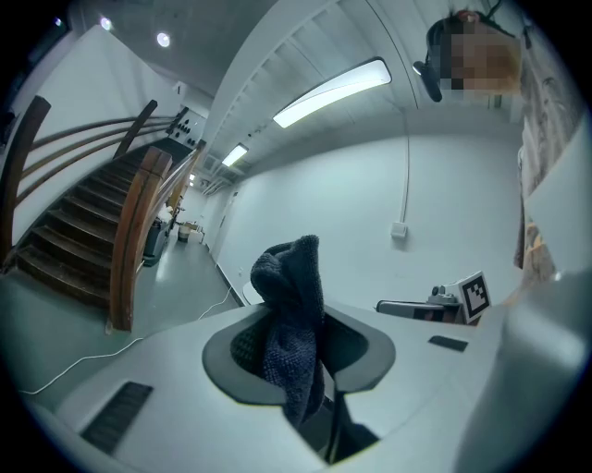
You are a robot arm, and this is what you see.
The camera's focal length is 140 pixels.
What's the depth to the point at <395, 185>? 0.84 m.
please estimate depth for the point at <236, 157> 2.31 m.
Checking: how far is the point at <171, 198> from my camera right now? 1.90 m.
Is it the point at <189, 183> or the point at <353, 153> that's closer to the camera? The point at <353, 153>.
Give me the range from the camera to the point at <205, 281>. 1.94 m.
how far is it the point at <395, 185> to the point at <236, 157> 2.60 m.
